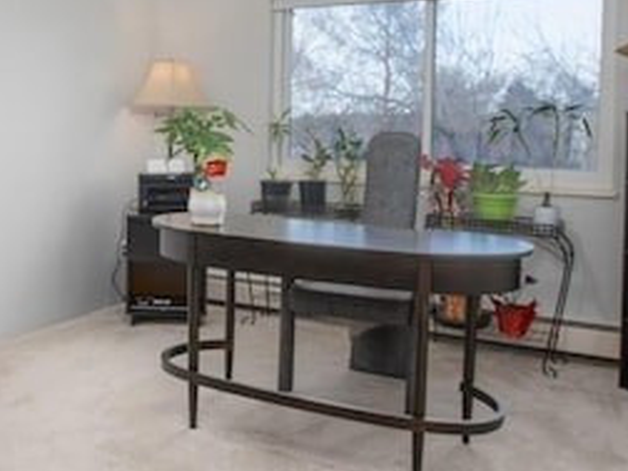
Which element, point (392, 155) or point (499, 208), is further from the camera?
point (499, 208)

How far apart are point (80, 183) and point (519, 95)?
246 centimetres

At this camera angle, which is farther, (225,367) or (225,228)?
(225,367)

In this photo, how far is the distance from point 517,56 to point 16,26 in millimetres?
2682

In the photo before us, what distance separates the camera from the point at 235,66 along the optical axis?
4935 millimetres

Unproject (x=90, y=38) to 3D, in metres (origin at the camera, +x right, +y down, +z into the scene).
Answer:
(-1.31, -1.16, 4.35)

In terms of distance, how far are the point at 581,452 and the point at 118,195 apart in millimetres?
2842

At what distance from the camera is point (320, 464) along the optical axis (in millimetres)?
2774

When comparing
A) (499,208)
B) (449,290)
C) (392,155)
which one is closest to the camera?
(449,290)

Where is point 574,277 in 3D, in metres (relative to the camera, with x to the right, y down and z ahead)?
(1.26, 0.19, 4.40)

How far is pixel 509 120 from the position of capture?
4491 millimetres

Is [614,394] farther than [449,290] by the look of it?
Yes

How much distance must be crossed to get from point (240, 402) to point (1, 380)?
1.04 metres

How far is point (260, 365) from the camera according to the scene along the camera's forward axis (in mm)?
3803

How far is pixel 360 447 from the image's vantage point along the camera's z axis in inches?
117

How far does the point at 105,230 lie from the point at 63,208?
0.44 m

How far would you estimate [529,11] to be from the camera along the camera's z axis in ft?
14.4

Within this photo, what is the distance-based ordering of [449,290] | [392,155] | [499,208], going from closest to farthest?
[449,290], [392,155], [499,208]

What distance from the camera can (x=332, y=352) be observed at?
13.5 ft

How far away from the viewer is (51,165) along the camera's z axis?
4.11 meters

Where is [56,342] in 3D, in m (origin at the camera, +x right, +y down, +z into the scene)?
(-1.32, 0.56, 3.89)

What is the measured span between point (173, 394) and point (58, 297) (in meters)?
1.29

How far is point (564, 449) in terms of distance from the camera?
3108 millimetres
